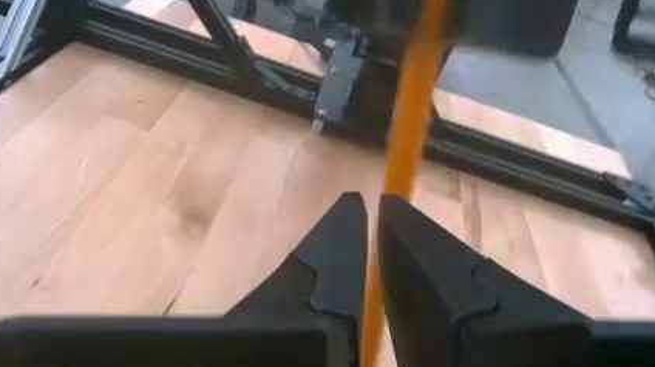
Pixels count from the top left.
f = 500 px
Using depth, how far is pixel 593,113 from pixel 91,187 (cm)?
Around 327.1 cm
Using depth, how far is pixel 604,80 from pixel 495,307 (cm)?
Around 398.8 cm
Using depth, how far is pixel 260,99 from pixel 68,256 (cm)?
Around 28.1 cm
Is pixel 68,256 at a shallower depth than pixel 495,307?
Nope
Estimate how far from the lens pixel 604,80 is. Report lengths in cm.
Around 347.6 cm
Identify whichever of pixel 593,113 and pixel 260,99 lies farther from the camera.
Pixel 593,113
